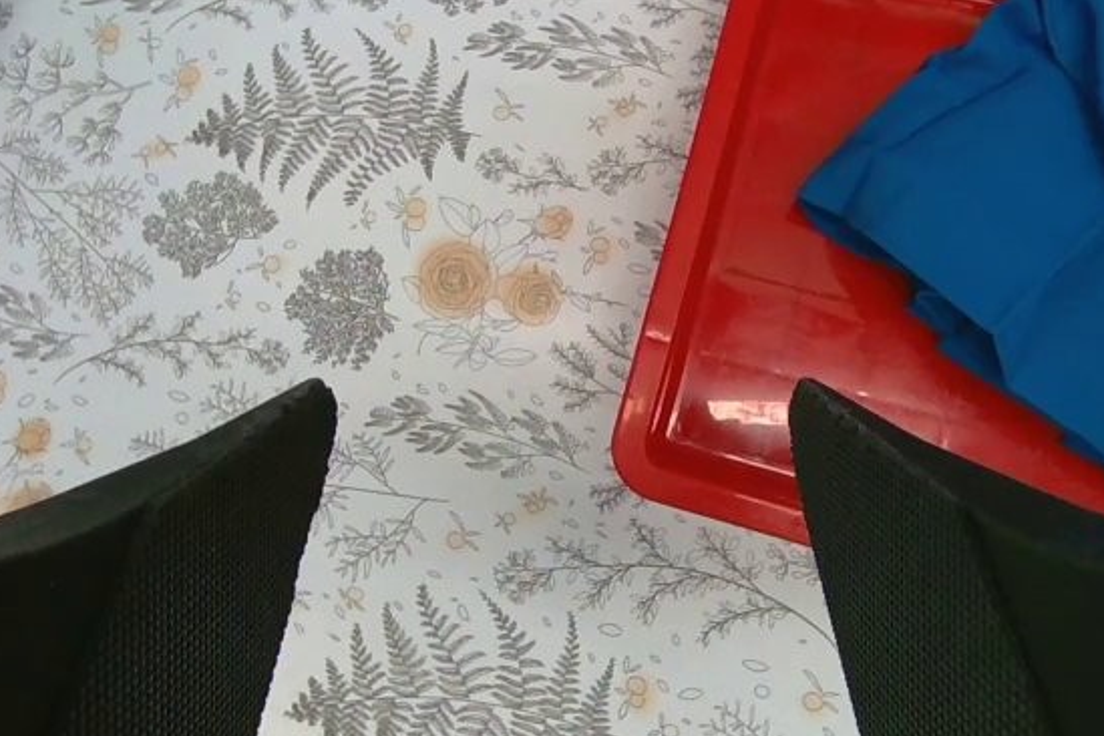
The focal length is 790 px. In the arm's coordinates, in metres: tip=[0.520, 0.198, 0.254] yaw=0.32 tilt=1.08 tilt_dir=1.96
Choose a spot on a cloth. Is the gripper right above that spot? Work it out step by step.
Cloth: pixel (1032, 173)
Spot straight below the gripper: (613, 427)
Error right in the image: about 0.178 m
Error up in the image: about 0.108 m
Image right, in the arm's axes = (cos(yaw), sin(yaw)) = (cos(0.32), sin(0.32)) = (0.949, 0.315)
Image up, in the arm's axes = (-sin(yaw), cos(yaw)) = (-0.315, 0.949)
Move = error right * image right + error up * image up = 0.178 * (0.949, 0.315) + 0.108 * (-0.315, 0.949) = (0.135, 0.159) m
Goal = tip + move = (0.520, 0.198) + (0.135, 0.159) = (0.655, 0.357) m
Distance to move = sqrt(0.135^2 + 0.159^2) = 0.209 m
Lined up (within 0.02 m)? 0.209 >= 0.02, so no
